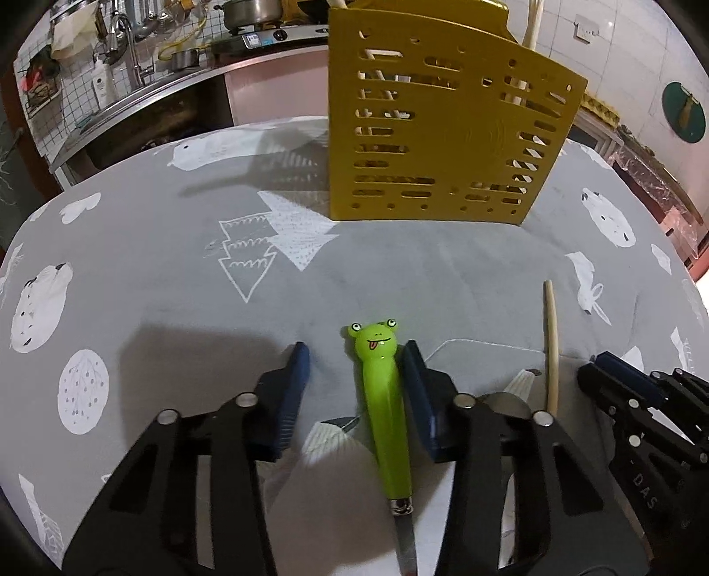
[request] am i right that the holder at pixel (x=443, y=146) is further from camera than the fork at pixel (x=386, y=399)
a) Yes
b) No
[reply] a)
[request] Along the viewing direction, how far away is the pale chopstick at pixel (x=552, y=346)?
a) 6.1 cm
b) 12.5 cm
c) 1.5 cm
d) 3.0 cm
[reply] b)
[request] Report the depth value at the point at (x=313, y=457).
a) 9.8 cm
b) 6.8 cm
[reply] a)
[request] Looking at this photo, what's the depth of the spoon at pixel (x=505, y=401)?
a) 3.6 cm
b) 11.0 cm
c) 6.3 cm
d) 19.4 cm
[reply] b)
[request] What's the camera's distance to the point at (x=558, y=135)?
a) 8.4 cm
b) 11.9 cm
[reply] b)
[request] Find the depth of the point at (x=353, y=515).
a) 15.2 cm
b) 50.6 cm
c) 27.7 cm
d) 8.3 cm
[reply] d)
